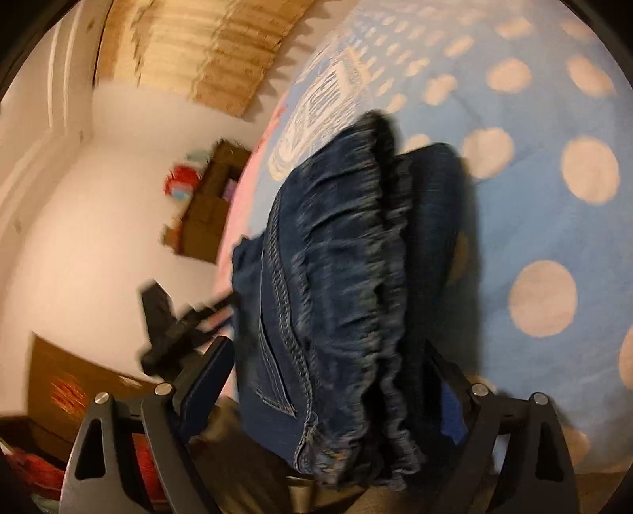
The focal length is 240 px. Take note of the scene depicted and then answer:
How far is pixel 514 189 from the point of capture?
0.252 feet

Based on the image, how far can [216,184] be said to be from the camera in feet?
6.528

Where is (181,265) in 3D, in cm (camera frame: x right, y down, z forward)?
(-133.1, -5.7, 209.5)

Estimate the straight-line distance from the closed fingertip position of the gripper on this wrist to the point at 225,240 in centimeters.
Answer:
67.3

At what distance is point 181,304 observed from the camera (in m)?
1.968

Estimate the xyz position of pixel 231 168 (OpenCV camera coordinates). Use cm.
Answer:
(-88.0, -103.9, 219.0)

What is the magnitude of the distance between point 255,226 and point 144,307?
274 millimetres

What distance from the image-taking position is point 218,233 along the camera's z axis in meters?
1.856

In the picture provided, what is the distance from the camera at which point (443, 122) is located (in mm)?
120

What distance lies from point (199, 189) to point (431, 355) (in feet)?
7.307

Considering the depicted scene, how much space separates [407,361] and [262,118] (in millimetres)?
2641

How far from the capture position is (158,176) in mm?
2222

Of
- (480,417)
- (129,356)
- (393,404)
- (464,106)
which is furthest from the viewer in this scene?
(129,356)

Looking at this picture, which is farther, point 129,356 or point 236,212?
point 129,356

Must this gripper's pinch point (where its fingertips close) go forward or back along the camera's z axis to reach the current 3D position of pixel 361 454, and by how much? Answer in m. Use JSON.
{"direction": "back", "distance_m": 0.055}

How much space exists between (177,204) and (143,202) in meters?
0.415

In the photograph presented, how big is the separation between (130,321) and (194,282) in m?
0.746

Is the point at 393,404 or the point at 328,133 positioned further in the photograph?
the point at 328,133

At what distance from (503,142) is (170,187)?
271.4 cm

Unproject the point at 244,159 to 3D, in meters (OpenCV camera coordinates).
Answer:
(-0.787, -1.187, 2.290)

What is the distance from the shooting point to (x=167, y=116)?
187.3cm

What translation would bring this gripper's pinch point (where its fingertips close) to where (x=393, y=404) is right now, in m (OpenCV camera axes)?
(0.026, 0.011, -0.054)

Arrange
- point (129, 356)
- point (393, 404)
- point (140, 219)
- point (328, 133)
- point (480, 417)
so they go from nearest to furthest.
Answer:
point (480, 417) < point (393, 404) < point (328, 133) < point (129, 356) < point (140, 219)

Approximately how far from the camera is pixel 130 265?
179.1 cm

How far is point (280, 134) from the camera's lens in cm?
59.8

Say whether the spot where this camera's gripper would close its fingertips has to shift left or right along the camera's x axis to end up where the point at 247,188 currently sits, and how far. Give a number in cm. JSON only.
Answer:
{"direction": "left", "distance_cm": 20.9}

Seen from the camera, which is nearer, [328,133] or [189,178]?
[328,133]
